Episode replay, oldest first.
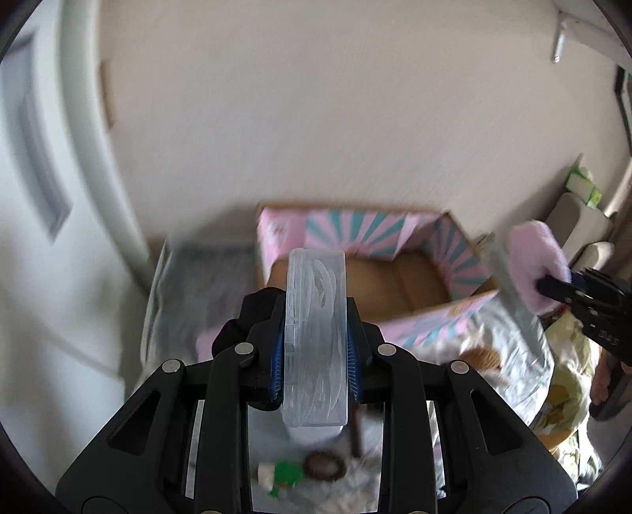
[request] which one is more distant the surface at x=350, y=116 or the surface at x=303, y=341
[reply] The surface at x=350, y=116, I'd say.
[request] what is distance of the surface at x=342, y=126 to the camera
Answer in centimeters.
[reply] The depth is 27.4 cm.
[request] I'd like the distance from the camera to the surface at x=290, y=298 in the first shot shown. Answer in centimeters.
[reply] I'd say 10.7 cm.
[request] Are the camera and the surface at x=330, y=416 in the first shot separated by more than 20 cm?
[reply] No.
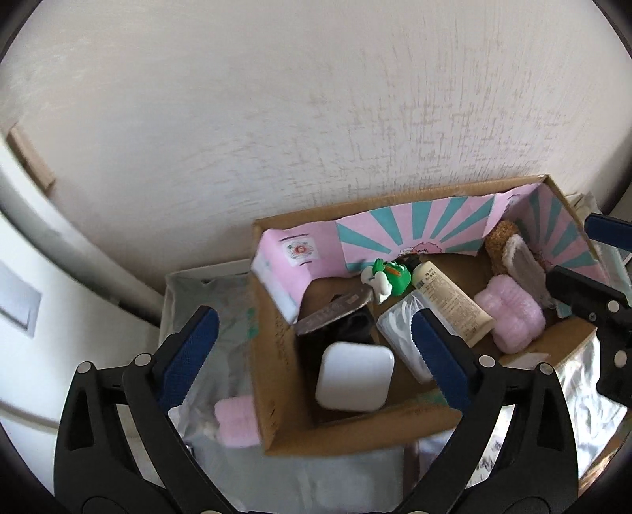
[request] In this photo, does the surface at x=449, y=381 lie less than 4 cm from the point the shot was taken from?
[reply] No.
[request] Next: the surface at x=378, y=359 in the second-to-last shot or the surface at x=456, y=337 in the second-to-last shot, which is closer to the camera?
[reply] Should be the surface at x=378, y=359 in the second-to-last shot.
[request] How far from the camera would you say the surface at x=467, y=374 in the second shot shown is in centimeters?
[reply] The surface at x=467, y=374 in the second shot shown sits about 6.4 cm away.
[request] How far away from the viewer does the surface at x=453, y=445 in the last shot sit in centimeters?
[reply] I'd say 3.8 cm.
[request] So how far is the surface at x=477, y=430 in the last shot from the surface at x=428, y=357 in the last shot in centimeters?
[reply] It's about 5.3 cm.
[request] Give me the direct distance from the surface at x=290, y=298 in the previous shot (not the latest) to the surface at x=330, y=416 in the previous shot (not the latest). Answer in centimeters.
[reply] approx 5.5 cm
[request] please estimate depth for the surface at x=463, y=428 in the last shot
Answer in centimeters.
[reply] It's roughly 4.2 cm from the lens.
